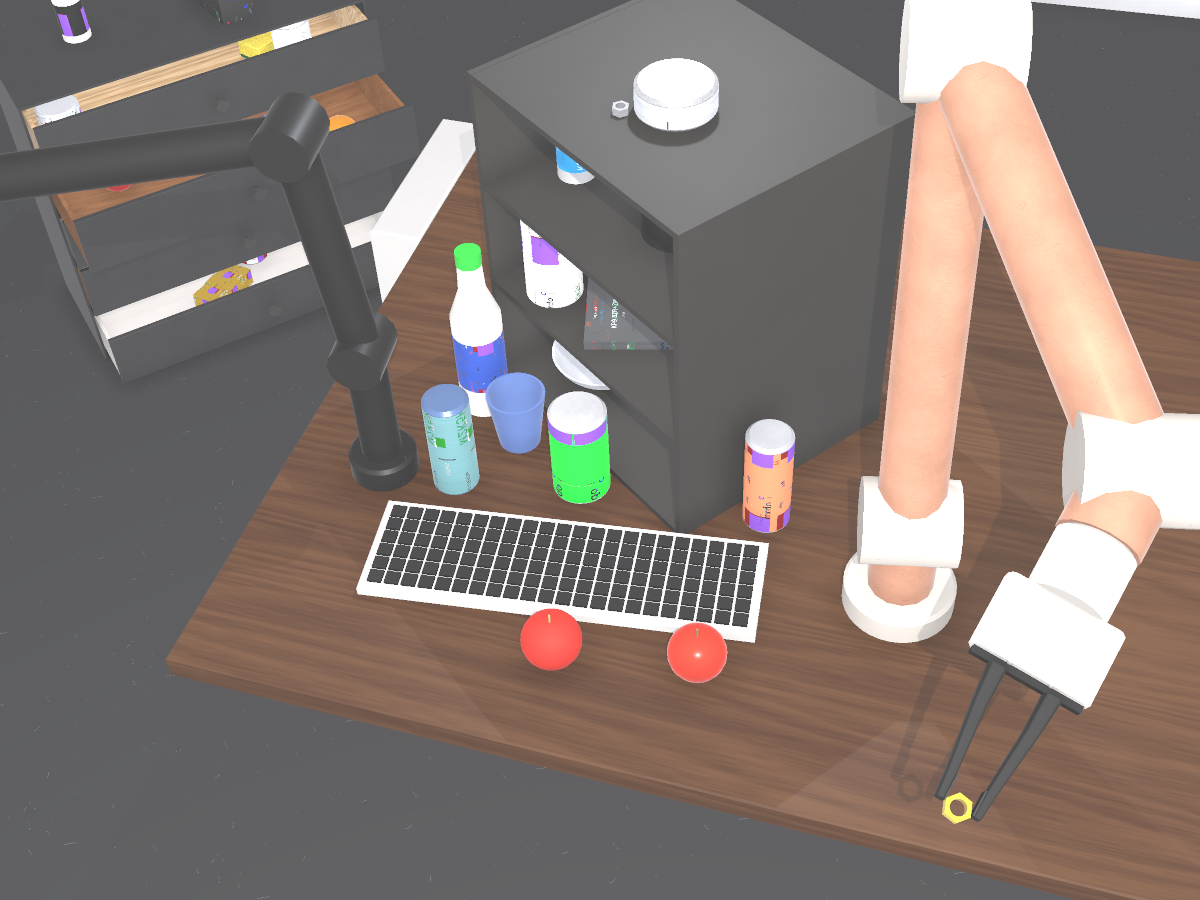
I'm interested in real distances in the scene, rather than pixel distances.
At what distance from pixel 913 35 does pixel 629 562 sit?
0.676m

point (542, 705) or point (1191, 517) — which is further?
point (542, 705)

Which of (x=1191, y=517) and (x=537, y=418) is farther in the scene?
(x=537, y=418)

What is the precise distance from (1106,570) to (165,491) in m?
2.331

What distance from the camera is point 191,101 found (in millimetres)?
3069

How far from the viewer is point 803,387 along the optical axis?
1.760m

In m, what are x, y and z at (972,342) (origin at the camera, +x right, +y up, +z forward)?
(0.463, 0.133, 1.987)

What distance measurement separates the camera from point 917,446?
152.5 centimetres

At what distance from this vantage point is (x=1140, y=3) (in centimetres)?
421.9

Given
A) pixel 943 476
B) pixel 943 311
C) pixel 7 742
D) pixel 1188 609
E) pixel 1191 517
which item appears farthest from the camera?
pixel 7 742

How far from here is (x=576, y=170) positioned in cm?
175.5

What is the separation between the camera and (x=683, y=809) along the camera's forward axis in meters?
2.626

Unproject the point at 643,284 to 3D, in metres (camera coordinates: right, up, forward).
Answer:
(0.045, 0.170, 1.646)

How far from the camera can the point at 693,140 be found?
157.8 centimetres

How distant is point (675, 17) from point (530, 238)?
286 mm

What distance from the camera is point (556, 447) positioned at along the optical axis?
1.769 metres

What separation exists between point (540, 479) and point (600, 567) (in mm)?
163

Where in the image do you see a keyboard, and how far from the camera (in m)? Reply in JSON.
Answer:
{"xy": [566, 569], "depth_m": 1.737}
